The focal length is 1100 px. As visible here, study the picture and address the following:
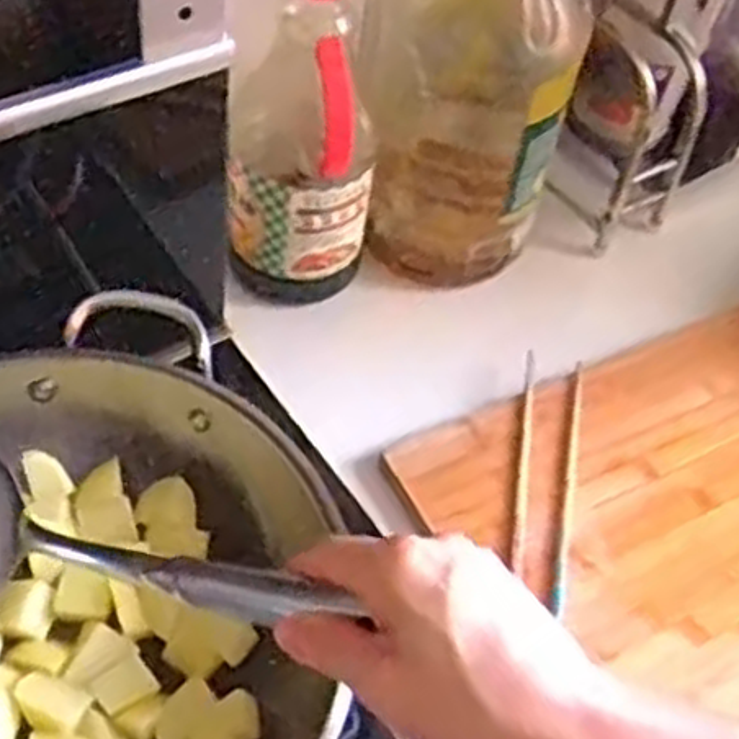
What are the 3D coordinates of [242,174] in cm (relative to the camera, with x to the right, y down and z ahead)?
(-9.8, -15.1, 82.8)

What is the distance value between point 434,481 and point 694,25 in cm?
45.7

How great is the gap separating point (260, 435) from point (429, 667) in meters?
0.28

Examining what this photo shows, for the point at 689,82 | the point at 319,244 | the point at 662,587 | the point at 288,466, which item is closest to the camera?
the point at 288,466

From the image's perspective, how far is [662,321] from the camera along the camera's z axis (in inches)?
41.75

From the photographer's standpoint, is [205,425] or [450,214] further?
[450,214]

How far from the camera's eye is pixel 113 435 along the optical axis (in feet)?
2.25

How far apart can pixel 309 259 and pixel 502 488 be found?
228 millimetres

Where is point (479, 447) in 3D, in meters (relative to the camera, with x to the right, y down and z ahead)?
(0.080, 0.055, 0.813)

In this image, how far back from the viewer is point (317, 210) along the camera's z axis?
2.678ft

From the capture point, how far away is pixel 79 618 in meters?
0.65

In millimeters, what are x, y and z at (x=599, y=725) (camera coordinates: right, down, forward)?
(77, 119, 387)

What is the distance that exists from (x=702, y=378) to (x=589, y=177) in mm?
238

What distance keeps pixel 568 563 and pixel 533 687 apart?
37.8cm

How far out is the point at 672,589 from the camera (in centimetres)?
76.0

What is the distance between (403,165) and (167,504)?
33.9 cm

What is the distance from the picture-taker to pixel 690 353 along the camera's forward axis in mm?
901

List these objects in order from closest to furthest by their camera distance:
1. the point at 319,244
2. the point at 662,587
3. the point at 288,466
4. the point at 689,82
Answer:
the point at 288,466, the point at 662,587, the point at 319,244, the point at 689,82

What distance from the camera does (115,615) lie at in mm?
653

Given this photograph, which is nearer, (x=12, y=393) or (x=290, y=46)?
(x=12, y=393)

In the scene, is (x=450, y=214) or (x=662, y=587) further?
(x=450, y=214)

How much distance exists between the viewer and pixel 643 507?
80.1cm

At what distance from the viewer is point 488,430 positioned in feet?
2.70
